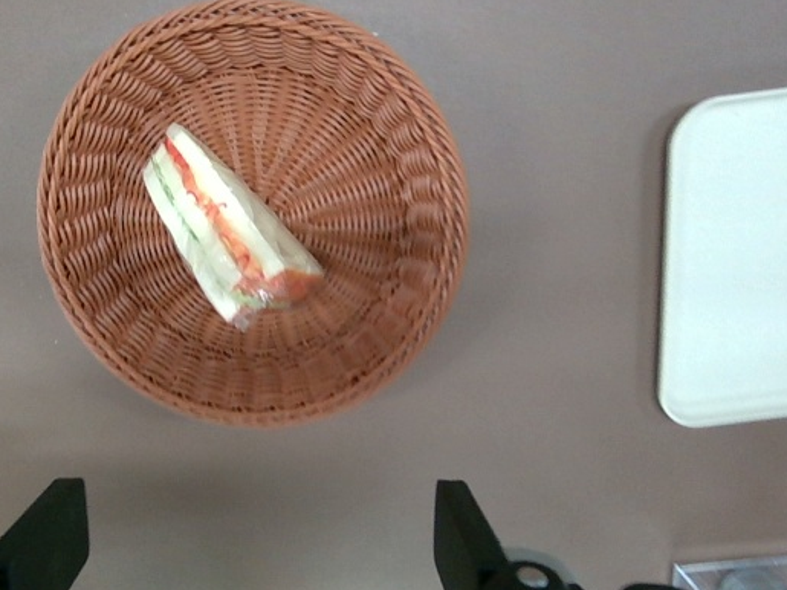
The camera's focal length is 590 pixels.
If a printed copy of the photo were rotated by 180 degrees twice, where would the sandwich be, right or left?
Left
In photo terms, if a rope tied to the round reddish-brown basket at pixel 109,307 is pulled rightwards, does the round reddish-brown basket at pixel 109,307 move away from the centre or toward the centre?
Toward the centre
